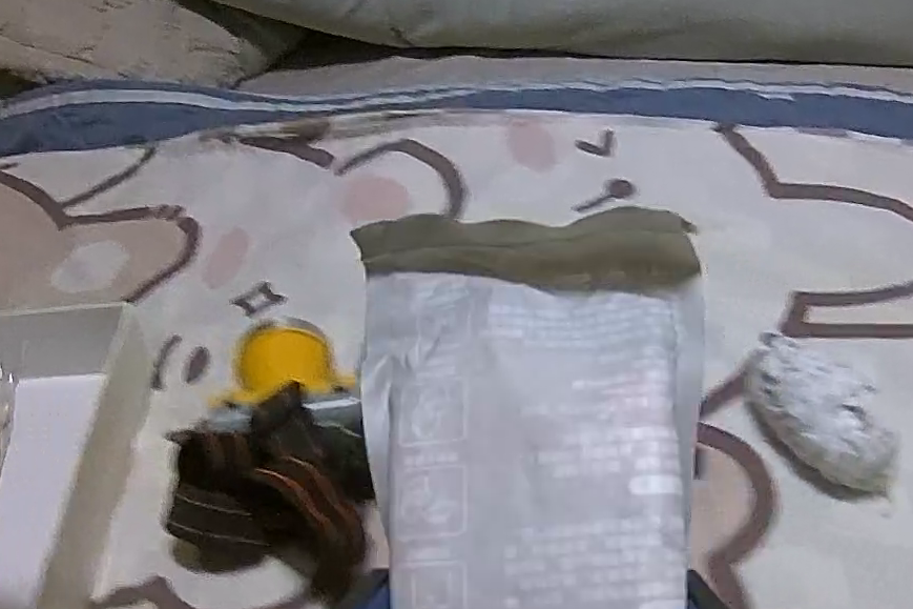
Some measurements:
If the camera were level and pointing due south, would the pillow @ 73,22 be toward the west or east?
east

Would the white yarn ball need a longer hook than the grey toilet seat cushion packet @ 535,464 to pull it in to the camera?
yes

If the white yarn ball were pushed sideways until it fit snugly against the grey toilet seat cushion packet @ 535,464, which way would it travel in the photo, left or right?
left

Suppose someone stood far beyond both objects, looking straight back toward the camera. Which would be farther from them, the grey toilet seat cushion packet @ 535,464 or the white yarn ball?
the grey toilet seat cushion packet

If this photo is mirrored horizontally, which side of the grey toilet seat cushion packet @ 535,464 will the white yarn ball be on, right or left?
left

